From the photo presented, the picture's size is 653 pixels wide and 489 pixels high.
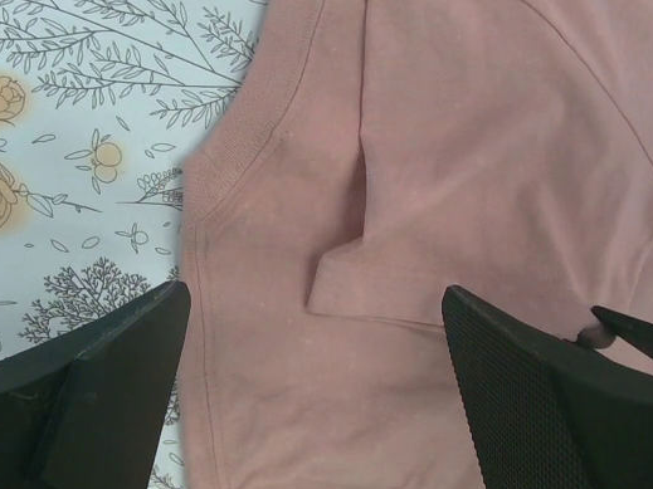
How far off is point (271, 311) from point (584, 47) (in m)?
0.211

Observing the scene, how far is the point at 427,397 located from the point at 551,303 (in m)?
0.083

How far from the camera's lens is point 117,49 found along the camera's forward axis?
193mm

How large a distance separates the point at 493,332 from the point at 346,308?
13.5 cm

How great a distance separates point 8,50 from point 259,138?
102 mm

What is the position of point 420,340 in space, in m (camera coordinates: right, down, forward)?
(0.049, 0.050, 0.258)

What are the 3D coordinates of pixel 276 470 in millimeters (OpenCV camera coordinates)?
(-25, 113, 247)

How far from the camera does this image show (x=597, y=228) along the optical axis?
10.66 inches

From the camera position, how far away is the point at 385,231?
9.46 inches

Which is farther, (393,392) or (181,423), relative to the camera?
(393,392)

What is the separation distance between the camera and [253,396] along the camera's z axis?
236mm

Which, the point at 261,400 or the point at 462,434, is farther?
the point at 462,434

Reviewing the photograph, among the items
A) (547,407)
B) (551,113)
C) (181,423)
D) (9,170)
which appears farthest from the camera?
(551,113)

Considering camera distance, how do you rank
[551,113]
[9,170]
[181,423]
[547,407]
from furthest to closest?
[551,113] → [181,423] → [9,170] → [547,407]

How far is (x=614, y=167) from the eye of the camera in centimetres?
27.2

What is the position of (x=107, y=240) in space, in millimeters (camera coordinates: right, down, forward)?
(-92, -2, 205)

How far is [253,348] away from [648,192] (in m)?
0.236

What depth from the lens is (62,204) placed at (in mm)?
197

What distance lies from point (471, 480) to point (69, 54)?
0.295 m

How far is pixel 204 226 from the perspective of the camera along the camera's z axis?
0.214m

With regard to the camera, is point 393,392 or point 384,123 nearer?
point 384,123

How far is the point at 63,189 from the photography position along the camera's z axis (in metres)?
0.196

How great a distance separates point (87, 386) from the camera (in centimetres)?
8.7
